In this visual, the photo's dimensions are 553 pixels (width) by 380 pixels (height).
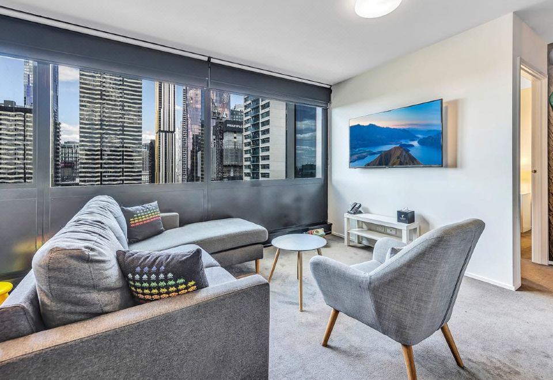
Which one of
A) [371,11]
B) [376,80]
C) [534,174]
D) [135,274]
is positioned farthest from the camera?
[376,80]

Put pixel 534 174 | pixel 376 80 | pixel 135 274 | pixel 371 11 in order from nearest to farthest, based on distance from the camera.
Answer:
pixel 135 274 < pixel 371 11 < pixel 534 174 < pixel 376 80

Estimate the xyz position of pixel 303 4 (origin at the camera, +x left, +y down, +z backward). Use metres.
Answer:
(-0.22, -1.54, -2.25)

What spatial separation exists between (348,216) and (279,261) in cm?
126

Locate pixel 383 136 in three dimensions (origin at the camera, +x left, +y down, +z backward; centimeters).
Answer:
(-139, -70, -349)

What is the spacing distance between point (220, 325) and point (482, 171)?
9.16 ft

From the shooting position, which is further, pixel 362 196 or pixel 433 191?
pixel 362 196

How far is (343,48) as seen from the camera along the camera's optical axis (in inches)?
121

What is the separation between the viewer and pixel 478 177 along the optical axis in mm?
2656

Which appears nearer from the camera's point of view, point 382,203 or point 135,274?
point 135,274

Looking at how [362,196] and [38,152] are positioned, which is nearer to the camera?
[38,152]

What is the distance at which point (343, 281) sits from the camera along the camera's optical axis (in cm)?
145

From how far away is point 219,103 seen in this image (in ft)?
11.9

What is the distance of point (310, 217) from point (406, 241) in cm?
167

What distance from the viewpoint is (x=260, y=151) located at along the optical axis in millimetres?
4066

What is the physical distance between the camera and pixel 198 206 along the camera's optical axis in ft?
11.2

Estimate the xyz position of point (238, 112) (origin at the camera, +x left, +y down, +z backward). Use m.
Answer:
(0.54, -1.10, -3.83)

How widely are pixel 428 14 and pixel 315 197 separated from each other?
2.75m

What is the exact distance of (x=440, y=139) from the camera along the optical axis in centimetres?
287

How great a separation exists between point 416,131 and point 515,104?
34.3 inches

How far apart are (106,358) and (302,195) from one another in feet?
11.8

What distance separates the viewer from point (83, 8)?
231cm

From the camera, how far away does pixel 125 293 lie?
1093 millimetres
